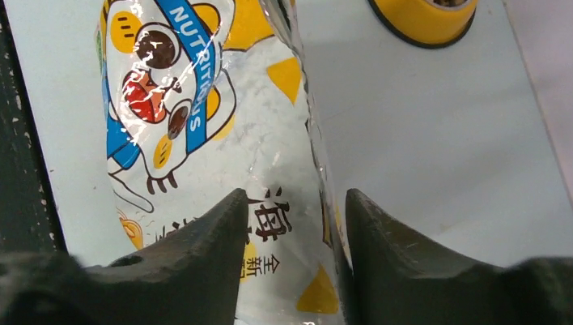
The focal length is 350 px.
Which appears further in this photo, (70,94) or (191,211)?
(70,94)

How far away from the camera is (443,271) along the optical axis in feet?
0.215

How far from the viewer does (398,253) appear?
0.080 m

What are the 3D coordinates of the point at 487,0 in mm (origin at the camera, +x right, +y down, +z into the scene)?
(342, -275, 570)

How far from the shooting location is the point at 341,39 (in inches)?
18.35

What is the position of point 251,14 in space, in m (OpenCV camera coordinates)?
(-0.019, -0.080, 0.187)

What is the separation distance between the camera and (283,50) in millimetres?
163

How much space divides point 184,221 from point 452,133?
43.6 cm

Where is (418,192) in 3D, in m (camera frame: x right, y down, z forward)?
(0.180, 0.041, 0.472)

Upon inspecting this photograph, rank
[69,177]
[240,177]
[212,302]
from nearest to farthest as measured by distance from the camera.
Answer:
[212,302] → [240,177] → [69,177]

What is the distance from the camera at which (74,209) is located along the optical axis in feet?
1.130

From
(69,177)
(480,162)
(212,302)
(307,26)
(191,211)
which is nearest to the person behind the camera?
(212,302)

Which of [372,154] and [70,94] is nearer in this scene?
[70,94]

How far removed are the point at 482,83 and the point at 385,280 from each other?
1.891 feet

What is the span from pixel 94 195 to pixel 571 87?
27.43 inches

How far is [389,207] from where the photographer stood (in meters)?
0.455

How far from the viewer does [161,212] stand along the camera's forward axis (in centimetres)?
21.6

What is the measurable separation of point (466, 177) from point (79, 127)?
500 millimetres

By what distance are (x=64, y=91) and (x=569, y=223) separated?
750 millimetres

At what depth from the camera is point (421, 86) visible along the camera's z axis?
19.63 inches

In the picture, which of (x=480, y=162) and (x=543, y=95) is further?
(x=543, y=95)

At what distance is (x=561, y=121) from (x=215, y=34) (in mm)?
625

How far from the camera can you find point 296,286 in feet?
0.507
